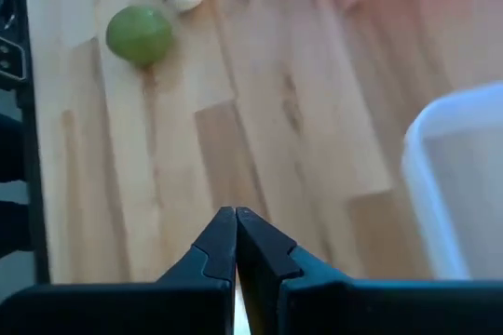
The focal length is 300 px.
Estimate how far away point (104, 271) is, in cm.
27.9
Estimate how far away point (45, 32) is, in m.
0.346
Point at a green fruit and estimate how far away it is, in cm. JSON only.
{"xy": [140, 37], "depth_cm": 25.3}
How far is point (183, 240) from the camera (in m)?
0.256
